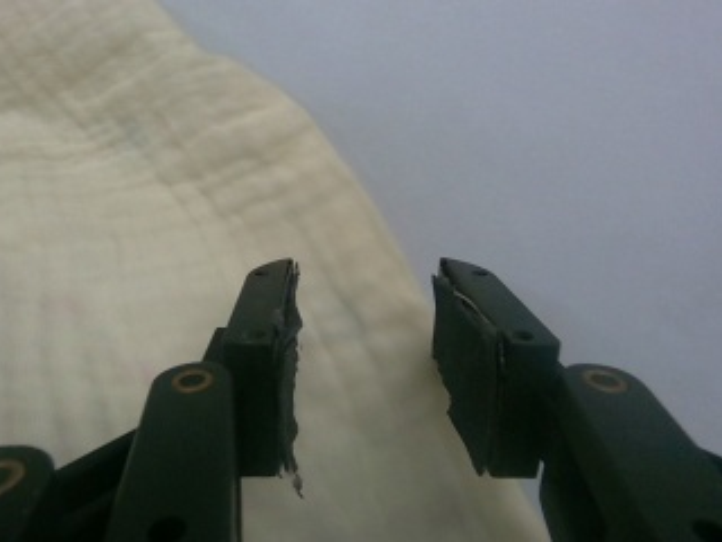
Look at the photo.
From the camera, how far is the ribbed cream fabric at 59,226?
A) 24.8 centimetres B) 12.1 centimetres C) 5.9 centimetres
B
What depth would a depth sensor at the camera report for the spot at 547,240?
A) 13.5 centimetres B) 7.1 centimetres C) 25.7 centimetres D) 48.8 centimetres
A
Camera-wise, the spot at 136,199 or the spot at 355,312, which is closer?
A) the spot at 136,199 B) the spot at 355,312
B
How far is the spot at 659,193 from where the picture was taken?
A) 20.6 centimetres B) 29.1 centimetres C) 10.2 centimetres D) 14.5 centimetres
D
